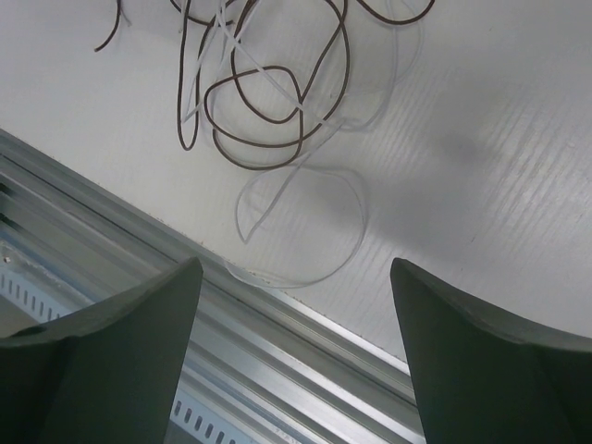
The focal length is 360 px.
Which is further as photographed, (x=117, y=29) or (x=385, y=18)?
(x=117, y=29)

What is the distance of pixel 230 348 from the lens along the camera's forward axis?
0.878 ft

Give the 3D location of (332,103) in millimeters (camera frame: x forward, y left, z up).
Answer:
(199, -20, 68)

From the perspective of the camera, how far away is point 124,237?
0.28 metres

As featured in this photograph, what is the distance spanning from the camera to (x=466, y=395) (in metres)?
0.08

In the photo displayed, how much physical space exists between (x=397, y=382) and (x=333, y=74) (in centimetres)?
18.8

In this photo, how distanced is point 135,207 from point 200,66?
0.12 m

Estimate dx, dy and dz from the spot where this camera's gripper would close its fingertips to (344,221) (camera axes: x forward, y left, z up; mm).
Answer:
(63, -29, 21)

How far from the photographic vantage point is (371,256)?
0.21 meters

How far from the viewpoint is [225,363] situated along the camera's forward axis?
0.27m

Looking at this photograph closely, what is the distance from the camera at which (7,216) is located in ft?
1.08

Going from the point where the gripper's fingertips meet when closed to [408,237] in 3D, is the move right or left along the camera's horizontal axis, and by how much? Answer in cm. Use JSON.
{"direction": "right", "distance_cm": 6.3}

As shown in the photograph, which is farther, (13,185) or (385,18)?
(13,185)

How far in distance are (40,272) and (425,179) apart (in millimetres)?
342

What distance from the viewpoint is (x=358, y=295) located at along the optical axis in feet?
0.72

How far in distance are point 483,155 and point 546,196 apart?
35mm

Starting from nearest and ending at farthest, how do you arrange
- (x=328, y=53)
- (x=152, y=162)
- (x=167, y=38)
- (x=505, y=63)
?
(x=505, y=63), (x=328, y=53), (x=167, y=38), (x=152, y=162)

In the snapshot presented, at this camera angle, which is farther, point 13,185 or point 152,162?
point 13,185

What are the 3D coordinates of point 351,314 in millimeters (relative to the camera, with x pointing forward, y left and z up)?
(225, -34, -55)

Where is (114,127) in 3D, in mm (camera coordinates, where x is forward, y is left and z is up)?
(259, 132, 72)

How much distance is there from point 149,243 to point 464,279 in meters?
0.22

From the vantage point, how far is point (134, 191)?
266 millimetres

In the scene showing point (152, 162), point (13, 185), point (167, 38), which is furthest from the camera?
point (13, 185)

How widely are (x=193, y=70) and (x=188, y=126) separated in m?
0.03

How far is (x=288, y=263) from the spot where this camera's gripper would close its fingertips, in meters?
0.08

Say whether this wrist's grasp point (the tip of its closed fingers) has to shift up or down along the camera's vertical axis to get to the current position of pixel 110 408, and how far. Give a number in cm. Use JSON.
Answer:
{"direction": "down", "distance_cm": 2.2}

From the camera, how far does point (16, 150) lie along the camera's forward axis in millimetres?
303
